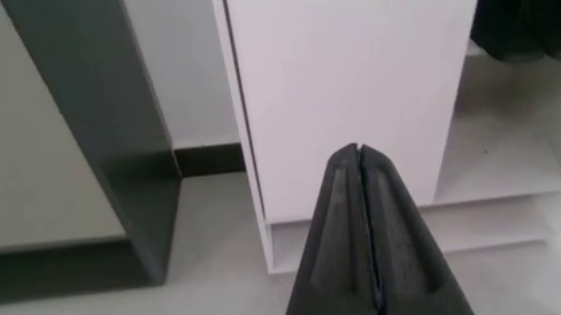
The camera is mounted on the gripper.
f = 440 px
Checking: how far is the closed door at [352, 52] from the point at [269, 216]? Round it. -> 0.28 meters
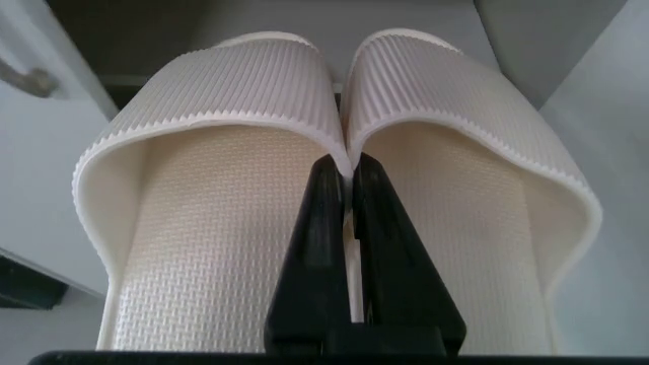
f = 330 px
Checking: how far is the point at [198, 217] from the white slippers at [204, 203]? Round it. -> 0.01 meters
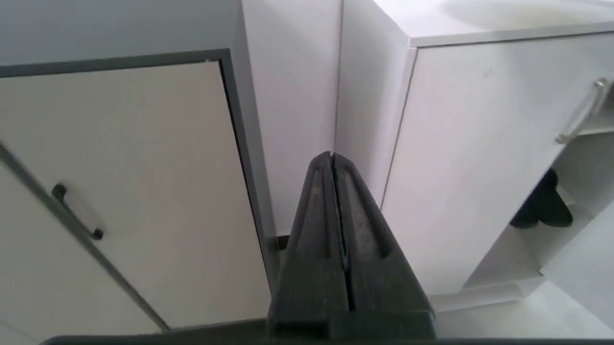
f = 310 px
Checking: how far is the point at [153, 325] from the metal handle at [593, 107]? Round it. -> 0.89 meters
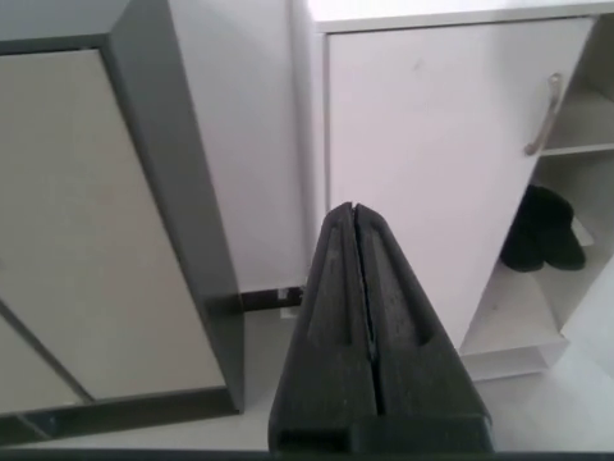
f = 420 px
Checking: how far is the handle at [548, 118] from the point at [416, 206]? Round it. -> 0.17 meters
